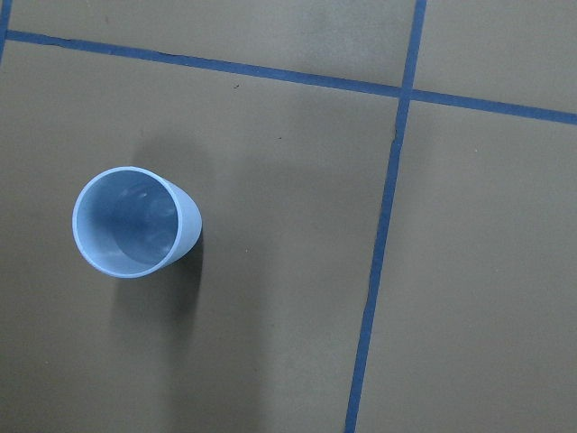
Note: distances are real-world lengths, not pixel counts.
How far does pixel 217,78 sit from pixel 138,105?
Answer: roughly 81 mm
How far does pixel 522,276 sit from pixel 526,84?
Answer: roughly 178 mm
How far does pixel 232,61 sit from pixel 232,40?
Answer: roughly 21 mm
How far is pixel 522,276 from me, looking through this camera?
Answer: roughly 382 mm
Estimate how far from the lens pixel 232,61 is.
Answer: roughly 398 mm
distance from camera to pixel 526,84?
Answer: roughly 387 mm
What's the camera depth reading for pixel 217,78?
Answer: roughly 398 mm
